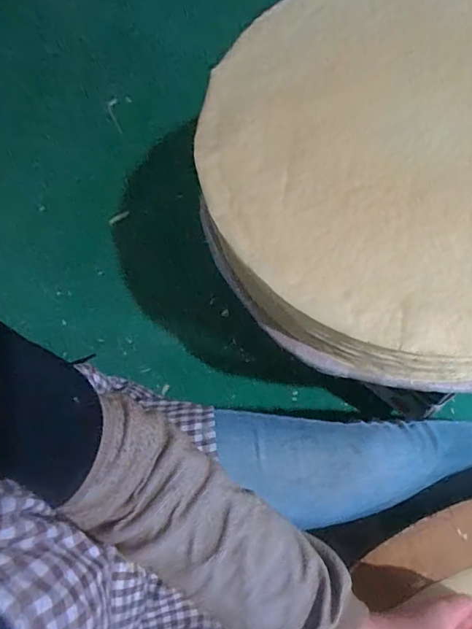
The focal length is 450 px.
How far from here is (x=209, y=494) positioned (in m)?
0.300

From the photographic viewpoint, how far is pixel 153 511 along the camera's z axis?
0.957ft

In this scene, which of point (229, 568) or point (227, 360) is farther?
point (227, 360)

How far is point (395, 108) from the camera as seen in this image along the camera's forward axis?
0.557m

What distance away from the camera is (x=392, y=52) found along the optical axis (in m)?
0.598

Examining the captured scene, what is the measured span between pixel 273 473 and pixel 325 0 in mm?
583

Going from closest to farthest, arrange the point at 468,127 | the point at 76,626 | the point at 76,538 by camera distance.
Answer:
the point at 76,626, the point at 76,538, the point at 468,127

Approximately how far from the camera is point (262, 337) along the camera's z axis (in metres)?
0.846

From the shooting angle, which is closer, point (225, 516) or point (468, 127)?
point (225, 516)

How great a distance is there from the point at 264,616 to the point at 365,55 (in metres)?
0.620

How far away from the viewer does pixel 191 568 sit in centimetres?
29.1

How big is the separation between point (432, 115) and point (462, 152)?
6.2 cm

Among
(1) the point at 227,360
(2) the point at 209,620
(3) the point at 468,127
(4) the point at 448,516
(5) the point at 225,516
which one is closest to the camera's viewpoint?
(5) the point at 225,516

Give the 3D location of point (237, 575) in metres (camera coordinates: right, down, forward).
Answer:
(0.000, 0.177, 0.281)

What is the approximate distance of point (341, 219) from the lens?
0.507m

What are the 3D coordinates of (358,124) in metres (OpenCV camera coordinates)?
(0.144, -0.209, 0.553)

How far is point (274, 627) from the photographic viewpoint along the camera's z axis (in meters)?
0.274

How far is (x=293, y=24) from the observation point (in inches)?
24.66

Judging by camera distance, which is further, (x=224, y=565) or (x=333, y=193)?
(x=333, y=193)

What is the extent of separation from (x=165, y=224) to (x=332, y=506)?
26.06 inches

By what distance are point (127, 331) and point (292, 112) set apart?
0.527 meters

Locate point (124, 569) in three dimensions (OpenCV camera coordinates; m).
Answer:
(-0.097, 0.221, 0.372)

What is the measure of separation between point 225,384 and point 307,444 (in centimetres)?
42.8
